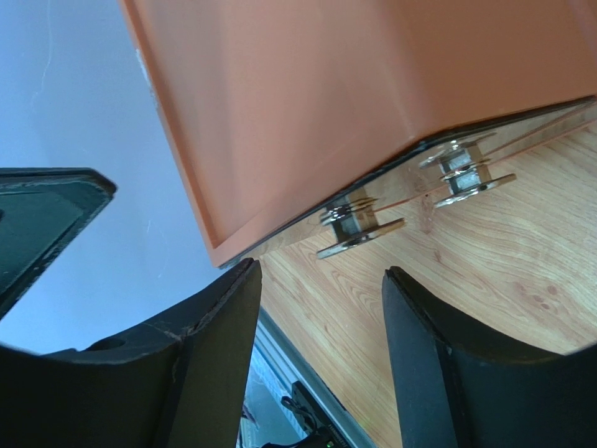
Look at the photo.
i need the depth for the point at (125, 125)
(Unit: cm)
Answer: 50.0 centimetres
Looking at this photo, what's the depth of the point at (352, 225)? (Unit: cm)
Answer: 13.6 centimetres
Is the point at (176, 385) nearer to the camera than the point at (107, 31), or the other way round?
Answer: the point at (176, 385)
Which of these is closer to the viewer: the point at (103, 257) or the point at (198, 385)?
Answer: the point at (198, 385)
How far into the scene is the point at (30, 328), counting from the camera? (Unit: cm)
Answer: 55.3 centimetres
